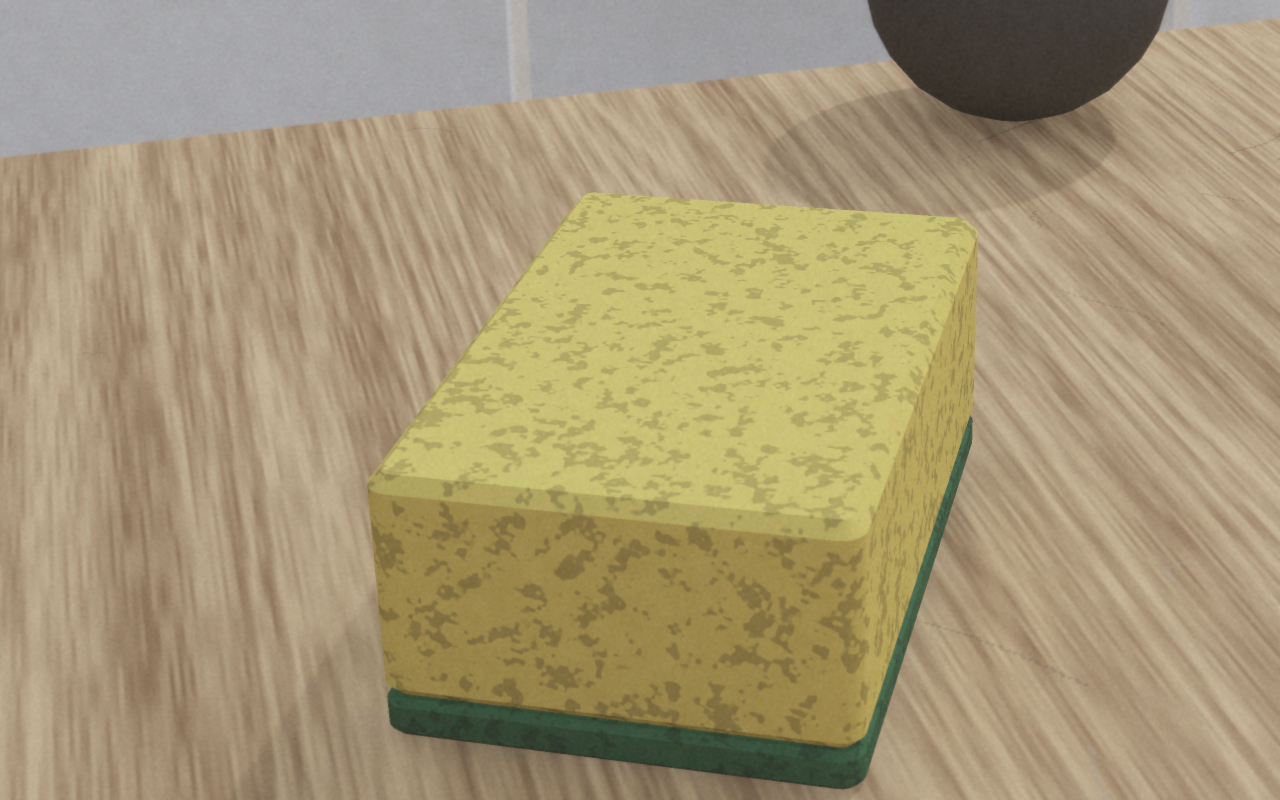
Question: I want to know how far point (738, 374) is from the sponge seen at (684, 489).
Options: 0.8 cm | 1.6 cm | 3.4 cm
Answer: 3.4 cm

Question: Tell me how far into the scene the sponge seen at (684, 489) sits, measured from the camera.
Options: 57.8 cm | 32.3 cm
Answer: 32.3 cm

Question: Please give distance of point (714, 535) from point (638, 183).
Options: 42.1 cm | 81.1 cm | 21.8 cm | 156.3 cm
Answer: 21.8 cm

